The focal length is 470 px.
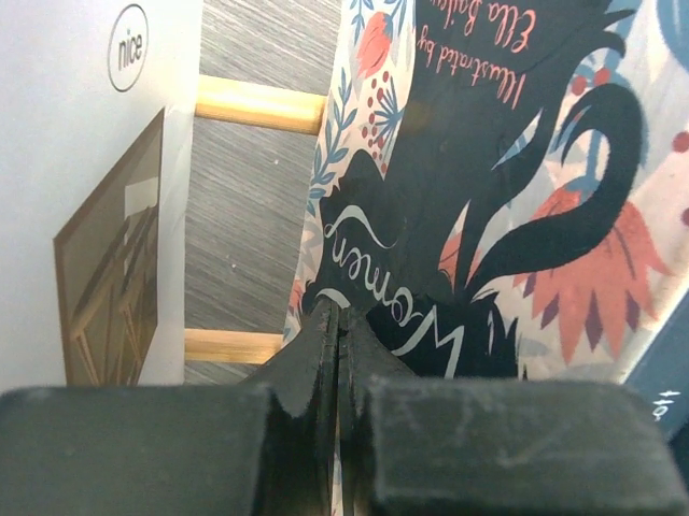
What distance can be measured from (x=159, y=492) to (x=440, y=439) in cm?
1.9

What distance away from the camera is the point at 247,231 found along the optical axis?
279mm

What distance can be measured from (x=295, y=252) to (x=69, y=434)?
0.251m

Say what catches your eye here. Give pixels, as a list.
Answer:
- pink-floral book (534,161)

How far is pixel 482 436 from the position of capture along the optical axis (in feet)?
0.106

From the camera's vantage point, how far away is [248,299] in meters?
0.270

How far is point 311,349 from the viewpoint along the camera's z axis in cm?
10.3

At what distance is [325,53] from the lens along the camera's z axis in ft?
1.057

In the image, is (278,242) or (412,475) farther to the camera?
(278,242)

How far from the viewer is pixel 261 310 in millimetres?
270

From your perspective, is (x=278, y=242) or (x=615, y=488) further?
(x=278, y=242)

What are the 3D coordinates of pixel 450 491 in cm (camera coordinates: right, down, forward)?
(0.7, 1.5, 3.0)

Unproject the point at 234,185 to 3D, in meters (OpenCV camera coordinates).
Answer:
(-0.067, -0.044, 0.283)

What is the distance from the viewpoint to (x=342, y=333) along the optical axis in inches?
4.57

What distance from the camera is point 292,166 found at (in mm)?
295

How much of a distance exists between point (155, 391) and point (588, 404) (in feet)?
0.106
